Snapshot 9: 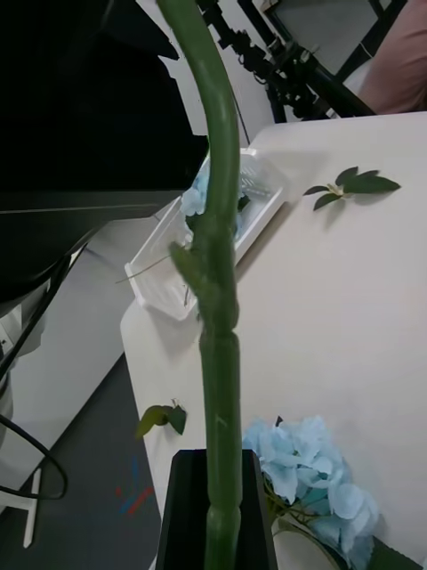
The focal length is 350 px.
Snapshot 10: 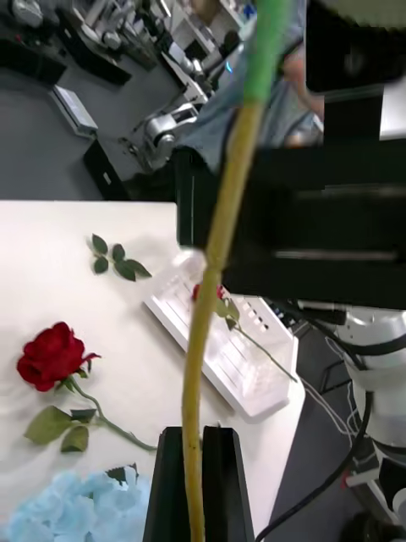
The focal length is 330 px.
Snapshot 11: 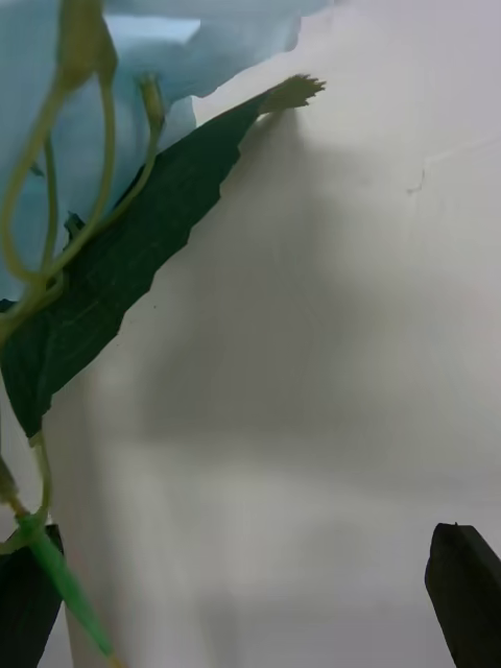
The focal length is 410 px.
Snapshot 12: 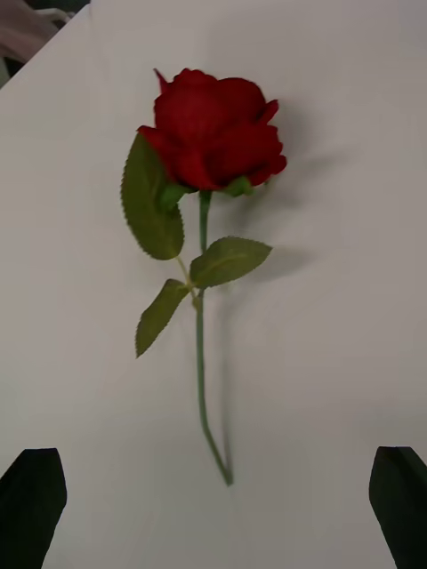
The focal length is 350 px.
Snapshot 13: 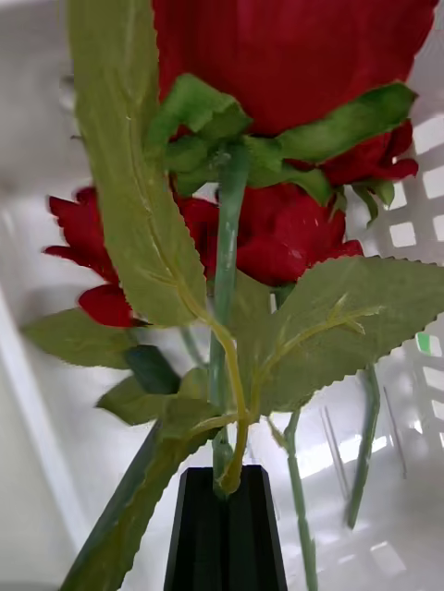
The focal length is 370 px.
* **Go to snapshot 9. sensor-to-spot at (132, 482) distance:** 189.2 cm.
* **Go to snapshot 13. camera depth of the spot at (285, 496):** 26.2 cm.
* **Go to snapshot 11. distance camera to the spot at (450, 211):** 12.1 cm.
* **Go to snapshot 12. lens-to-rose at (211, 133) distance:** 18.3 cm.
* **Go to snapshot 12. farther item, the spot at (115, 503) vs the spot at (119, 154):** The spot at (115, 503).
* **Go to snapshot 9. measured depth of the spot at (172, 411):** 60.5 cm.
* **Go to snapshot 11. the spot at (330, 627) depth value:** 13.4 cm.
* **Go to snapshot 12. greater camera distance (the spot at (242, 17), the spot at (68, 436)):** The spot at (68, 436).
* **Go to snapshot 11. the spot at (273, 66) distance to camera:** 12.6 cm.
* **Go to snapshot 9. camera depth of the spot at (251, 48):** 88.4 cm.
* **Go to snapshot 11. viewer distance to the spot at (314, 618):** 13.5 cm.
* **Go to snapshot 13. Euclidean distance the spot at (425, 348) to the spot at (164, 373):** 17.8 cm.
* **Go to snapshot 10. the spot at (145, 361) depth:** 59.6 cm.
